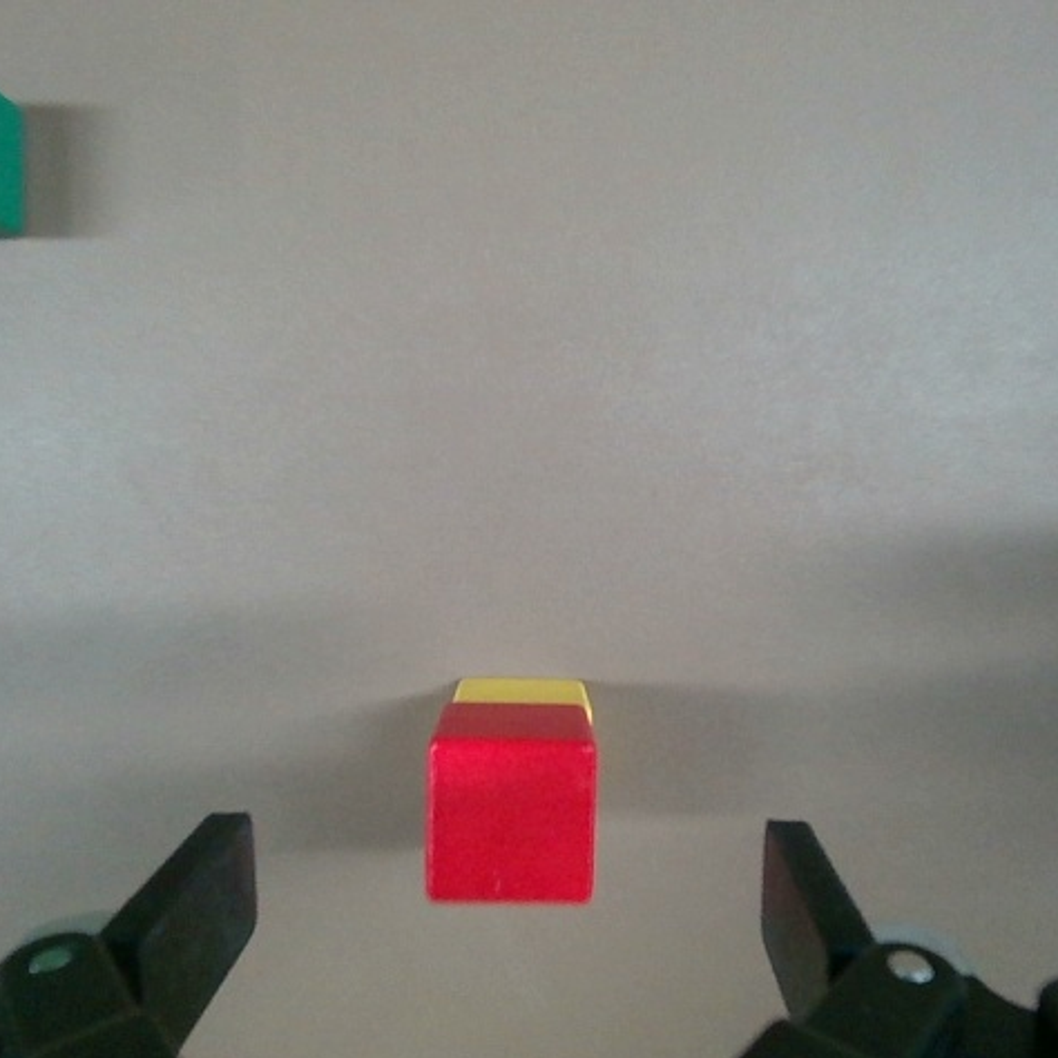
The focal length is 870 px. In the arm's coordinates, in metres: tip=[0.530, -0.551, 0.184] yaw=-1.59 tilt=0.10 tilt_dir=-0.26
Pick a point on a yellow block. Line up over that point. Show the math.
Yellow block: at (476, 690)
Where the gripper would land: (523, 758)
Offset right in the picture ≈ -0.020 m
Offset up in the picture ≈ 0.009 m
Picture right, in the arm's axes = (cos(yaw), sin(yaw)) = (cos(-1.59), sin(-1.59)) = (-0.019, -1.000)
Picture up, in the arm's axes = (-sin(yaw), cos(yaw)) = (1.000, -0.019)
Move = offset right × picture right + offset up × picture up = -0.020 × (-0.019, -1.000) + 0.009 × (1.000, -0.019) = (0.009, 0.020) m
Goal = tip + move = (0.530, -0.551) + (0.009, 0.020) = (0.539, -0.531) m
Distance to move = √(0.009² + 0.020²) = 0.022 m
Lined up before the move (within 0.02 m)? 0.022 ≥ 0.02, so no
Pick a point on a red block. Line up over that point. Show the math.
Red block: at (510, 824)
Where the gripper would land: (523, 758)
Offset right in the picture ≈ -0.004 m
Offset up in the picture ≈ -0.020 m
Picture right, in the arm's axes = (cos(yaw), sin(yaw)) = (cos(-1.59), sin(-1.59)) = (-0.019, -1.000)
Picture up, in the arm's axes = (-sin(yaw), cos(yaw)) = (1.000, -0.019)
Move = offset right × picture right + offset up × picture up = -0.004 × (-0.019, -1.000) + (-0.020) × (1.000, -0.019) = (-0.020, 0.004) m
Goal = tip + move = (0.530, -0.551) + (-0.020, 0.004) = (0.510, -0.547) m
Distance to move = √((-0.020)² + 0.004²) = 0.02040 m
Lined up before the move (within 0.02 m)? 0.02040 ≥ 0.02, so no
